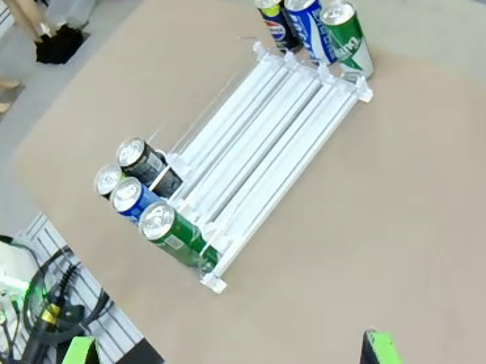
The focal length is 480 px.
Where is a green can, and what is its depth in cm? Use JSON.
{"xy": [164, 225], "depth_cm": 57.5}
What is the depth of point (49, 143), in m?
1.034
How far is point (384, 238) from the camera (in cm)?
59.4
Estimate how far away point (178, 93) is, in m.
0.903
